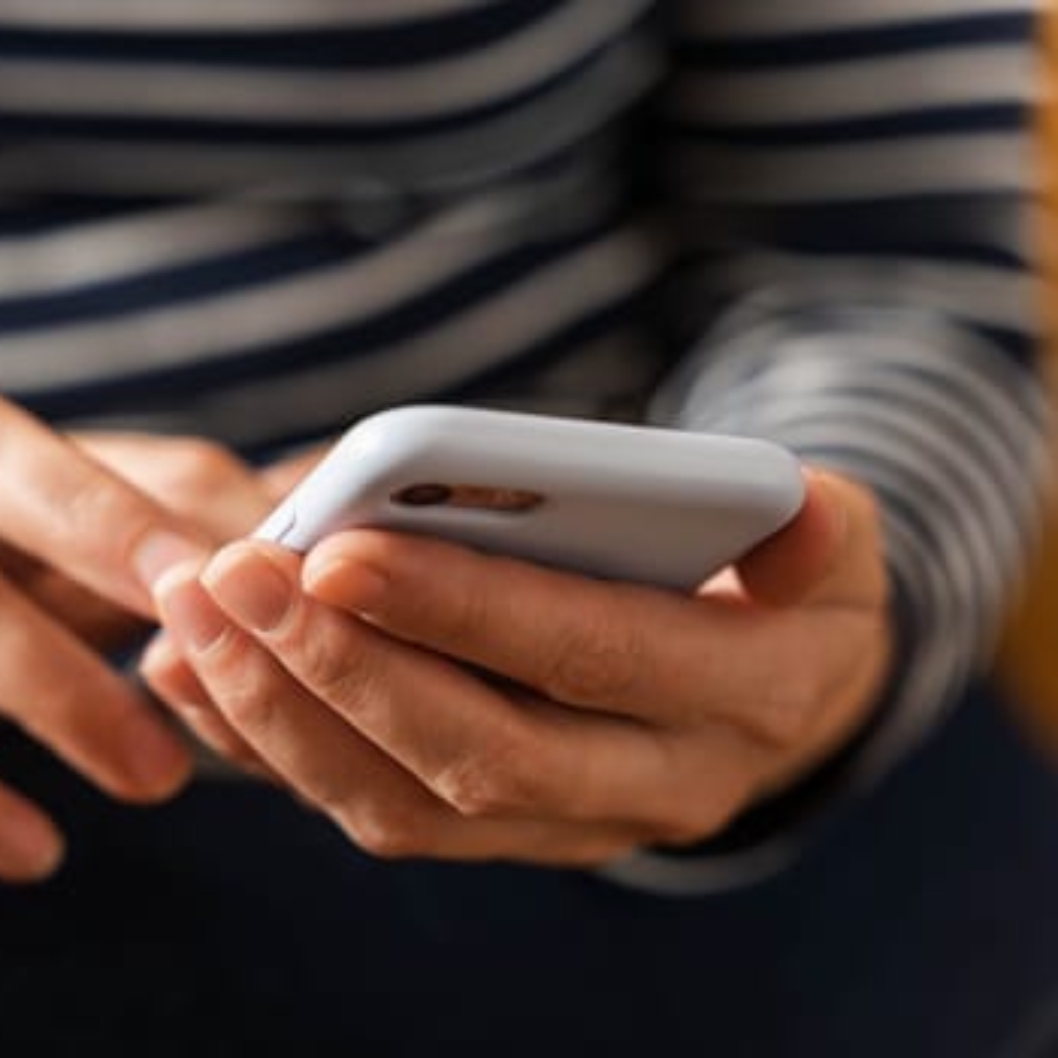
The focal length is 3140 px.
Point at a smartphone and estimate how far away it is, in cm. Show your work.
Pixel: (551, 491)
Opposite edges: (303, 479), (799, 503)
Span in the image = √((799 − 303)² + (503 − 479)²) = 497 px
Actual span ≈ 9.5 cm
Distance = focal length × actual span / span in the image = 3140 × 9.5 / 497 = 60.0 cm
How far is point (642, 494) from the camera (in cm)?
60.1
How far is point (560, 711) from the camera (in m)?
0.675
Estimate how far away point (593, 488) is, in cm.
59.6
